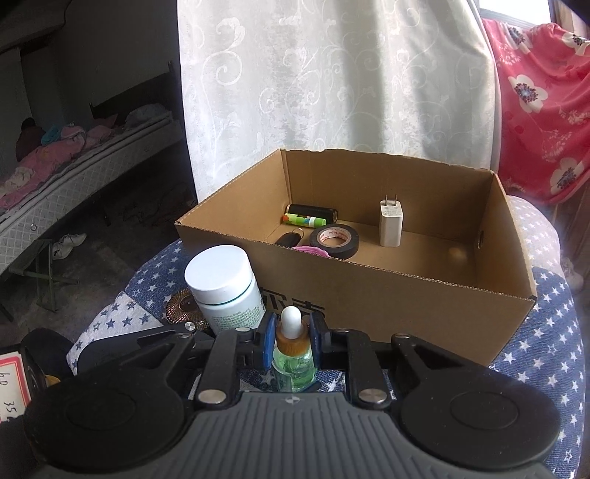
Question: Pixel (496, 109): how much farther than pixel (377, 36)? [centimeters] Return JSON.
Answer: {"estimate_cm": 11.0}

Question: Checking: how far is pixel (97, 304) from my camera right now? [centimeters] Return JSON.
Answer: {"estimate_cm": 103.8}

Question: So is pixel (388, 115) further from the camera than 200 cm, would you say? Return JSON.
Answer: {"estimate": false}

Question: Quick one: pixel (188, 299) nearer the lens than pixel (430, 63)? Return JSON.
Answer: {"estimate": true}

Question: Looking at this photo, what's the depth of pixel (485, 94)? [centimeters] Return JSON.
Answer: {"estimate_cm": 69.5}

